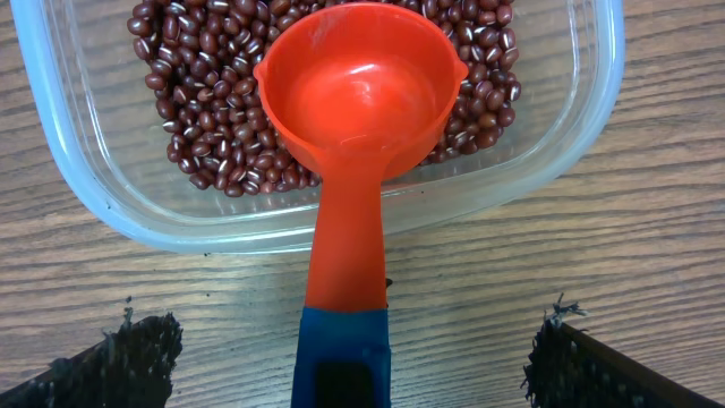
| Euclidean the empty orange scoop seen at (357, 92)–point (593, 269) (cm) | 14.4 |
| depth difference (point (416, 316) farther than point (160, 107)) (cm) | 4.7 |
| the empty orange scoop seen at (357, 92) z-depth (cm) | 13.0 |
